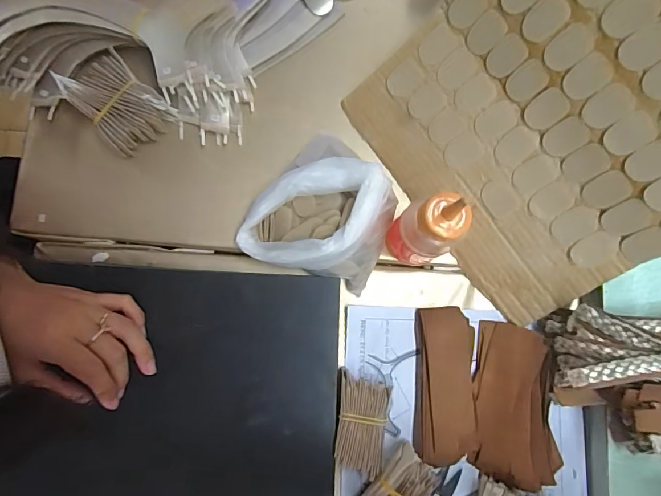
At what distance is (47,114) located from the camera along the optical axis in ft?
1.37

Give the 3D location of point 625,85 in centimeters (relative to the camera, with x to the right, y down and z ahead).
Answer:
(22.0, -12.1, 31.9)

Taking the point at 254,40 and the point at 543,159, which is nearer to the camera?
the point at 543,159

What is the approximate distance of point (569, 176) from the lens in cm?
36.7

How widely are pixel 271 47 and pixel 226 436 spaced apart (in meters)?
0.37

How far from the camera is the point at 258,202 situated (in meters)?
0.39

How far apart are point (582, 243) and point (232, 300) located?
1.025ft

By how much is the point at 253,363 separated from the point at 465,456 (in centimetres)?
21.0

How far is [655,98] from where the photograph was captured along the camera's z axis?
1.023 feet

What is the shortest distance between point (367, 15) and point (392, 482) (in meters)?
0.44

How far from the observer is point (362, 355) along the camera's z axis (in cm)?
40.1

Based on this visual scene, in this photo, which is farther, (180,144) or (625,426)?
(180,144)

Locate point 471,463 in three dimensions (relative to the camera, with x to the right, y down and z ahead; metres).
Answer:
(0.128, 0.195, 0.389)

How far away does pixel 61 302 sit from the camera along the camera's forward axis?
342 mm

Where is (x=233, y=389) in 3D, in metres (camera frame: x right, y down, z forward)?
(-0.085, 0.125, 0.379)

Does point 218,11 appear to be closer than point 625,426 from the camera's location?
No

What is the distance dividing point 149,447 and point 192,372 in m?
0.07

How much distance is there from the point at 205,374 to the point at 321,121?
0.27 metres

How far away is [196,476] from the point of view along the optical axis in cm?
34.8

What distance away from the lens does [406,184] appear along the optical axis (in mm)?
419

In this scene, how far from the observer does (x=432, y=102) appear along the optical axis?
15.71 inches
